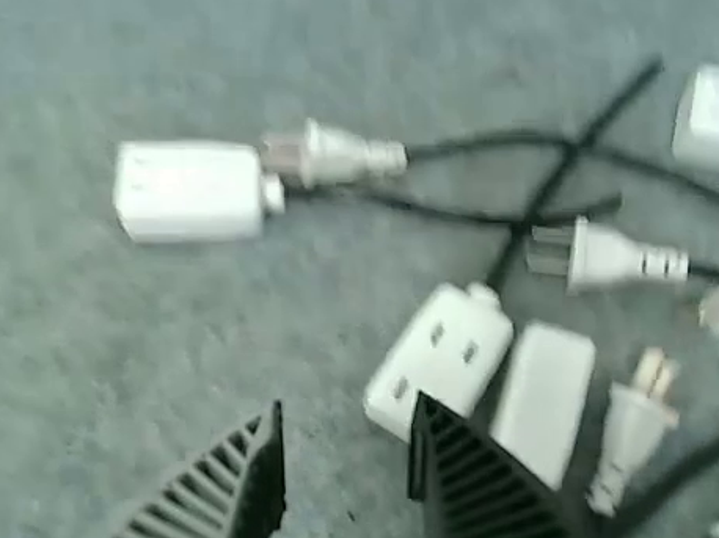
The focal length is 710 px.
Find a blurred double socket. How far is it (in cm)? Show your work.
Position in the image: (440, 358)
Edges: (395, 435), (491, 290)
Size in pixels = √((491 - 395)² + (435 - 290)²) = 174 px
Actual size ≈ 5.2 cm
Depth = focal length × actual size / size in pixels = 710 × 5.2 / 174 = 21.2 cm
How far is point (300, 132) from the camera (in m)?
0.245
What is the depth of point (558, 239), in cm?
23.0
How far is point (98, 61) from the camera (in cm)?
26.0
